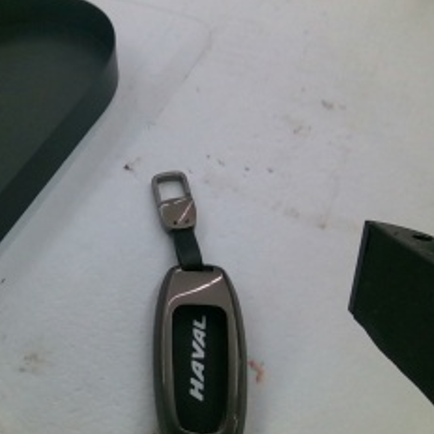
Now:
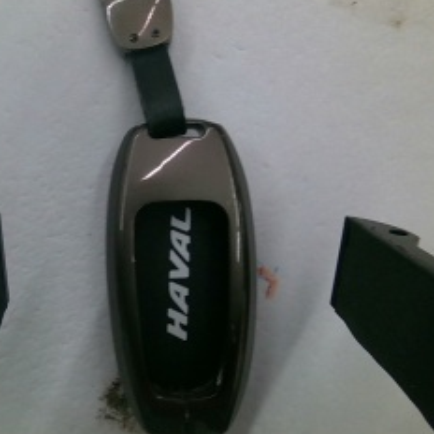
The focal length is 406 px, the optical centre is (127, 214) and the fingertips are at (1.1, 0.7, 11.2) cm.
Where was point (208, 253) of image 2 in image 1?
[216, 343]
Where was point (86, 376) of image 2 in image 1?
[132, 431]
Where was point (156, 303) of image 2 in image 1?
[183, 373]
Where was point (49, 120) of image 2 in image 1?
[122, 264]
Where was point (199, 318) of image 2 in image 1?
[210, 386]
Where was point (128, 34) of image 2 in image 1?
[172, 220]
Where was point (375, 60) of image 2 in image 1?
[312, 244]
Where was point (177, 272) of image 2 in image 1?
[196, 354]
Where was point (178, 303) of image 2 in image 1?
[197, 375]
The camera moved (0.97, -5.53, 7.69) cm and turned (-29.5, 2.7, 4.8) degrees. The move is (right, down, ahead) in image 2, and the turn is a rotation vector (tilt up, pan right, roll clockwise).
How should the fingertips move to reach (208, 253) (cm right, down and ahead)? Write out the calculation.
Match in image 1: (216, 343)
Lens distortion: small
With the camera's turn undone = (216, 343) rotated by (29.5, -2.7, -4.8) degrees = (195, 122)
Parallax in y = 122 − 253 = -131 px
Pixels from centre = 122 − 214 = -92 px
Depth = (focal length × move down − pixels from centre × move ahead) / parallax = (406 × (-5.53) − (-92) × 7.69) / (-131) = (-2245.18 − (-707.48)) / (-131) = -1537.7 / (-131) = 11.7 cm
Right of the camera = (x − centre x) × depth / focal length = (208 − 127) × 11.7 / 406 = 2.3 cm
Down from the camera = (y − centre y) × depth / focal length = (253 − 214) × 11.7 / 406 = 1.1 cm
Offset = (right, down, depth) − fingertips = (2.3, 1.1, 11.7) − (1.1, 0.7, 11.2) = (1.2, 0.4, 0.5) cm
Would closing now pinch that exact spot? yes
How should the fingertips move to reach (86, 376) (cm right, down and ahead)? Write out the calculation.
Match in image 1: (132, 431)
Lens distortion: small
With the camera's turn undone = (132, 431) rotated by (29.5, -2.7, -4.8) degrees = (121, 204)
Parallax in y = 204 − 376 = -172 px
Pixels from centre = 204 − 214 = -10 px
Depth = (focal length × move down − pixels from centre × move ahead) / parallax = (406 × (-5.53) − (-10) × 7.69) / (-172) = (-2245.18 − (-76.9)) / (-172) = -2168.28 / (-172) = 12.6 cm
Right of the camera = (x − centre x) × depth / focal length = (86 − 127) × 12.6 / 406 = -1.3 cm
Down from the camera = (y − centre y) × depth / focal length = (376 − 214) × 12.6 / 406 = 5.0 cm
Offset = (right, down, depth) − fingertips = (-1.3, 5.0, 12.6) − (1.1, 0.7, 11.2) = (-2.4, 4.3, 1.4) cm
Would closing now pinch that exact spot? no
